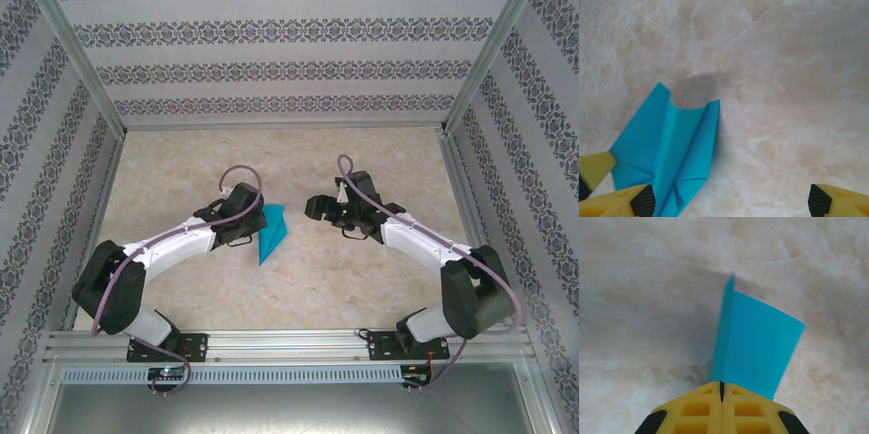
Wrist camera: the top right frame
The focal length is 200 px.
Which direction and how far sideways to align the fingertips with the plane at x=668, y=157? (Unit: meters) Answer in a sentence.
Taken left-right from the claw, the plane at x=668, y=157 is located 0.07 meters to the left.
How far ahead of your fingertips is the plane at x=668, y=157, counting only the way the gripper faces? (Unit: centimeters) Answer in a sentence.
Measured along the approach axis, the fingertips are short of the plane at x=668, y=157 by 11 centimeters.
